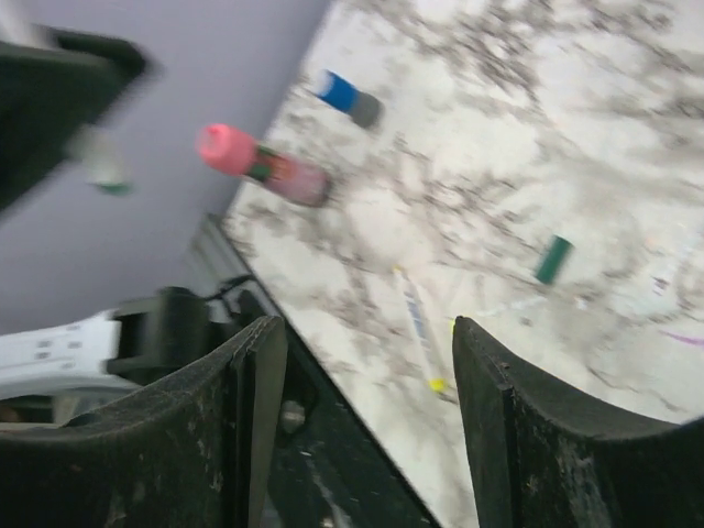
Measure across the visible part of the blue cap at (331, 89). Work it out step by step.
Real span ≈ 4.0 cm
Endpoints: (317, 80), (355, 103)
Span in pixels = √((355 - 317)² + (103 - 80)²) = 44 px
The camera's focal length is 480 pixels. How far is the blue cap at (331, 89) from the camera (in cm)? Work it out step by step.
Distance = focal length · real span / span in pixels = 480 · 4.0 / 44 = 43.6 cm
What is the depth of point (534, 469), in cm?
6.6
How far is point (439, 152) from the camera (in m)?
0.409
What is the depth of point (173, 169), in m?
0.649
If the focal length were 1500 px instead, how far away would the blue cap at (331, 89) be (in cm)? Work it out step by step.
Distance = focal length · real span / span in pixels = 1500 · 4.0 / 44 = 136.4 cm
